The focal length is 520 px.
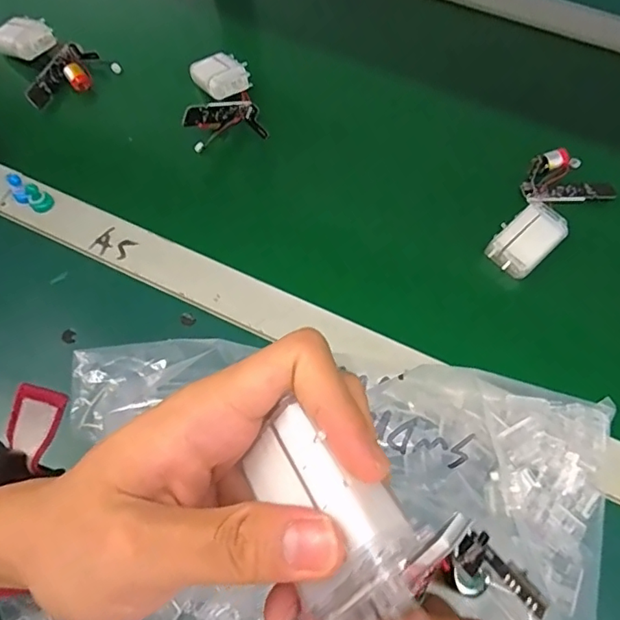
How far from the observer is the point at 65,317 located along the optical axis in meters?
0.402

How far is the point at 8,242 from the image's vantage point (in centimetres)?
44.0

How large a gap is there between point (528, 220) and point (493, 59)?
0.287m

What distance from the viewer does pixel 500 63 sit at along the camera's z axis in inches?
23.79

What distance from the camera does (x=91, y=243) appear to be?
43.1 centimetres

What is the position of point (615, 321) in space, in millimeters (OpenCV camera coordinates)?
(406, 15, 690)

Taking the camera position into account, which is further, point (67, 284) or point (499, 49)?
point (499, 49)

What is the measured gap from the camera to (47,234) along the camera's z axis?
44.6cm

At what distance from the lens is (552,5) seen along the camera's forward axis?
56.0 cm

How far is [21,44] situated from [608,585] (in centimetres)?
66.3

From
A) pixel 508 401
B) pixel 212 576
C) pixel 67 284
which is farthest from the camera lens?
pixel 67 284

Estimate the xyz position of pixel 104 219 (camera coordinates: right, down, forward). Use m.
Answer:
(-0.174, -0.076, 0.440)

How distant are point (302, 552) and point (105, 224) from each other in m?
0.373

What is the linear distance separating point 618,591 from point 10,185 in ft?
1.802

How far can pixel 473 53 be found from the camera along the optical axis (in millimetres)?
612

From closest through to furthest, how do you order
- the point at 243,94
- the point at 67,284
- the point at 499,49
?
1. the point at 67,284
2. the point at 243,94
3. the point at 499,49

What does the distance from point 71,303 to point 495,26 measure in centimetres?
54.0

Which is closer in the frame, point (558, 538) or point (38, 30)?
point (558, 538)

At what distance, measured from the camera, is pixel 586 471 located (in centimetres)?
34.0

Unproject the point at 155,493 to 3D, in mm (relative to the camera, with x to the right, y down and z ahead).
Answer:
(-45, 53, 150)

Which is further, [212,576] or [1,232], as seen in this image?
[1,232]

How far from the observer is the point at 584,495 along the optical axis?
1.119 ft

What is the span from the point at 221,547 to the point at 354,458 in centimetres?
4.2
